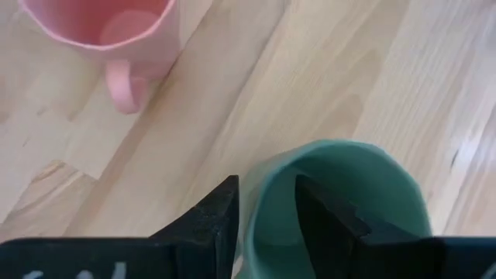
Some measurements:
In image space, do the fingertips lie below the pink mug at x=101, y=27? Yes
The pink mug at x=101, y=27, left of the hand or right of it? Left
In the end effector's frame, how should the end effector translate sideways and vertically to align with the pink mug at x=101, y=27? 13.7 centimeters to the left / 7.2 centimeters up
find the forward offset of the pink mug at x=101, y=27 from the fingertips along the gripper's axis 14.2 centimeters
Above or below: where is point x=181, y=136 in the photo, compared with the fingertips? Above
